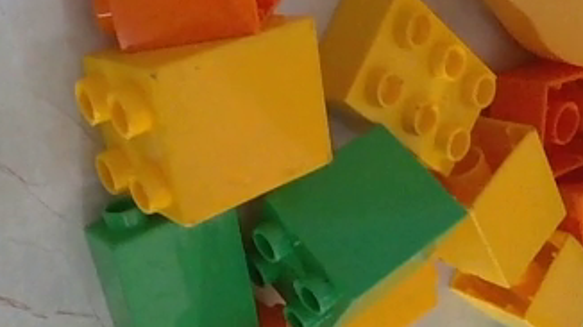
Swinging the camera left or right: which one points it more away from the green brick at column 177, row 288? Right
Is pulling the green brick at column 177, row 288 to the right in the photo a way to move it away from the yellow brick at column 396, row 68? No
